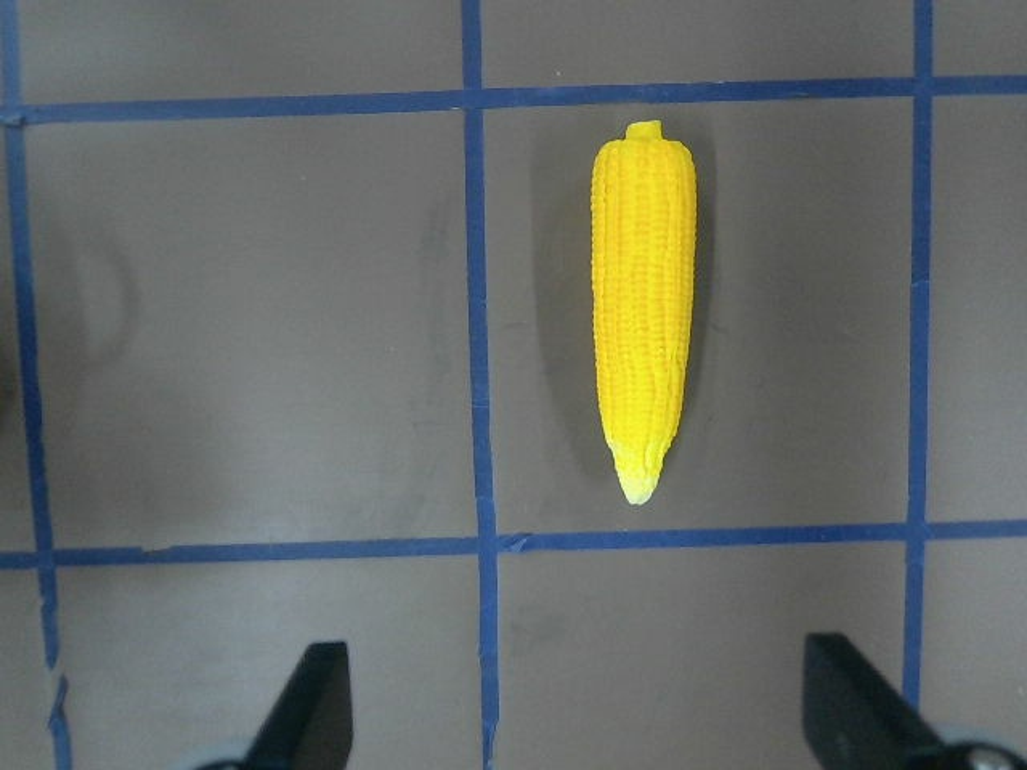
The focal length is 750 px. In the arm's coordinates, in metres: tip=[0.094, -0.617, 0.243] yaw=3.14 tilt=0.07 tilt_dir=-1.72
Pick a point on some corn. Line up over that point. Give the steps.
Corn: at (644, 175)
Spot straight below the gripper: (538, 477)
Offset right in the image ≈ 0.053 m
Offset up in the image ≈ 0.149 m
Image right, in the arm's axes = (cos(yaw), sin(yaw)) = (cos(3.14), sin(3.14)) = (-1.000, 0.002)
Image up, in the arm's axes = (-sin(yaw), cos(yaw)) = (-0.002, -1.000)
Move = offset right × image right + offset up × image up = 0.053 × (-1.000, 0.002) + 0.149 × (-0.002, -1.000) = (-0.053, -0.149) m
New position = tip + move = (0.094, -0.617) + (-0.053, -0.149) = (0.041, -0.766) m
Distance to move = √((-0.053)² + (-0.149)²) = 0.158 m
Lined up already (within 0.02 m)? 0.158 ≥ 0.02, so no
